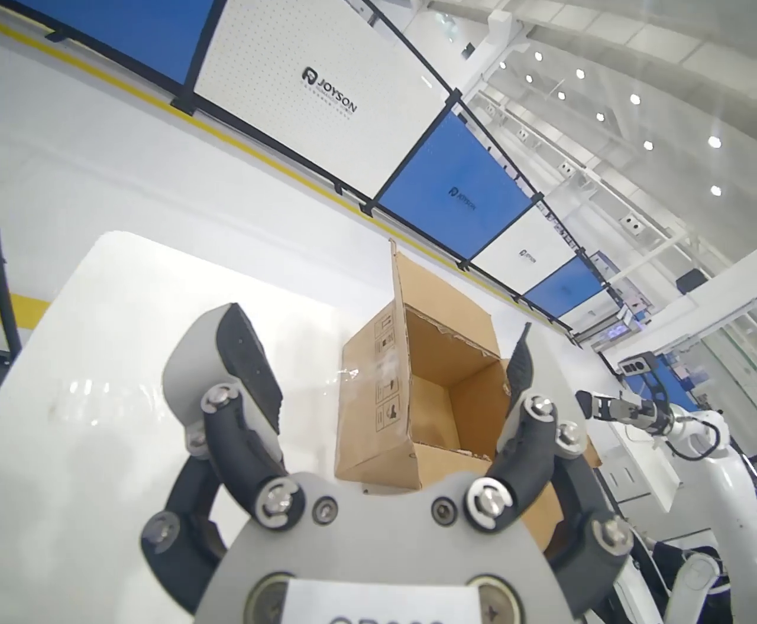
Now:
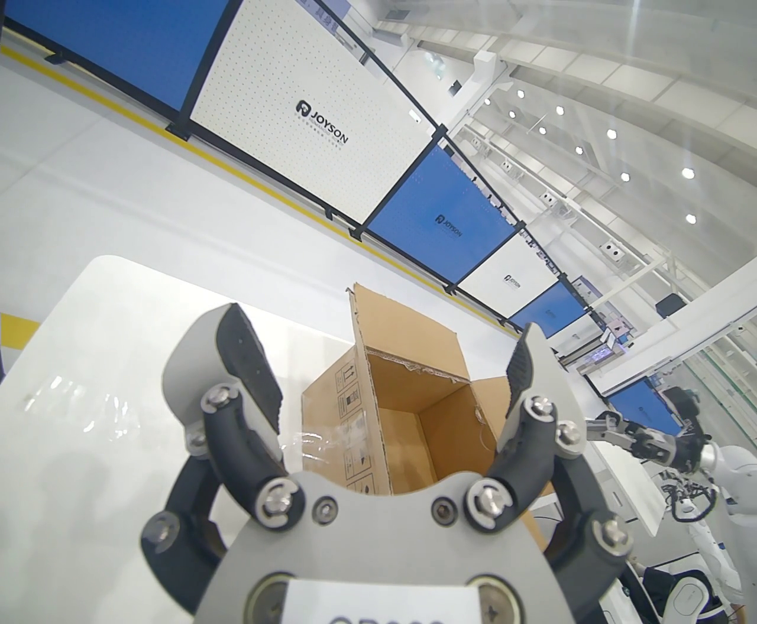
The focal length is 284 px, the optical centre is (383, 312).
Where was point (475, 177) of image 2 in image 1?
[491, 146]
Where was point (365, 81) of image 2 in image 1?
[374, 44]
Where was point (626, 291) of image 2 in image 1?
[645, 267]
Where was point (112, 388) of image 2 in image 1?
[128, 366]
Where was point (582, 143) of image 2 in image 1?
[603, 110]
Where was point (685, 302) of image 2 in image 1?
[706, 278]
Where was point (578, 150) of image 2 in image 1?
[599, 117]
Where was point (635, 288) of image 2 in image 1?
[655, 263]
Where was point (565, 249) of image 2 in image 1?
[583, 223]
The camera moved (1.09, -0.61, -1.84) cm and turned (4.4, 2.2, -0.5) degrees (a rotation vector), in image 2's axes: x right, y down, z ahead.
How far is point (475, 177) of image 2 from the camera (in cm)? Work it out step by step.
In image 1: (491, 146)
Lens distortion: small
With the camera's turn undone = (491, 146) rotated by (-4.4, -2.2, 0.5) degrees = (476, 177)
Shift in x = 476 - 475 = 1 px, too small to triangulate
Estimated depth ≈ 253.8 cm
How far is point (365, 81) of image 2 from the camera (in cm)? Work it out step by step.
In image 1: (374, 44)
Lens distortion: too large to triangulate
Estimated depth ≈ 183.0 cm
